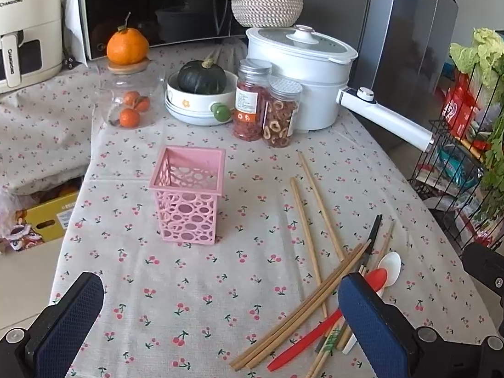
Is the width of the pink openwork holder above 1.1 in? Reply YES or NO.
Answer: YES.
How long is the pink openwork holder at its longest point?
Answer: 4.7 in.
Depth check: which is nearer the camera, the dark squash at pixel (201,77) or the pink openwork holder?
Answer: The pink openwork holder.
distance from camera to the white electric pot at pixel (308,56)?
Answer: 17.2 in.
